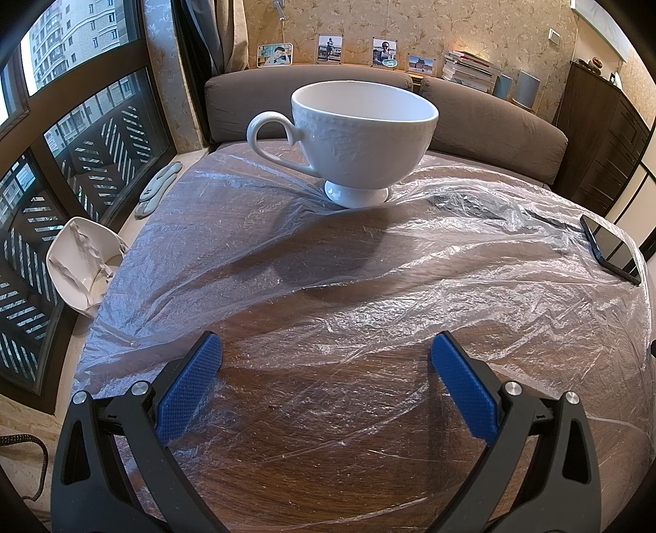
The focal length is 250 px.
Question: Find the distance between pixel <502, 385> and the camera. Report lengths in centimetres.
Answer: 6.4 cm

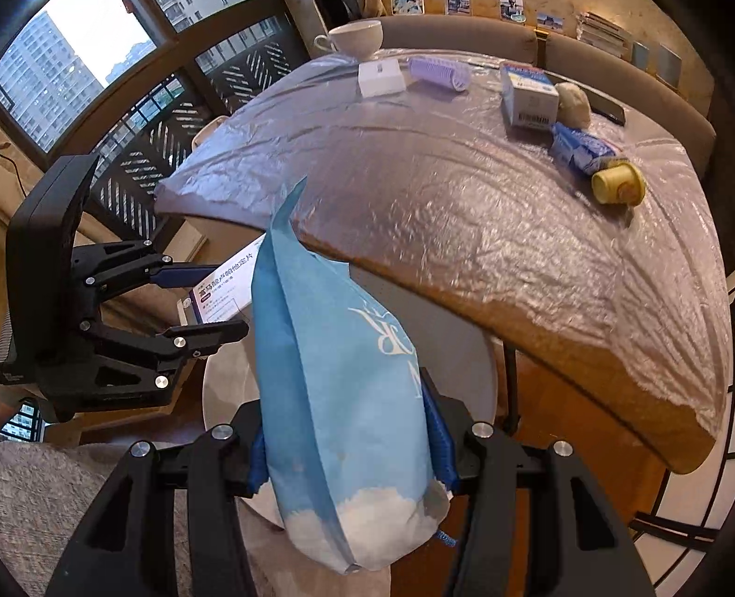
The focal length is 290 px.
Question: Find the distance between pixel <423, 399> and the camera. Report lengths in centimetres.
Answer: 9.5 cm

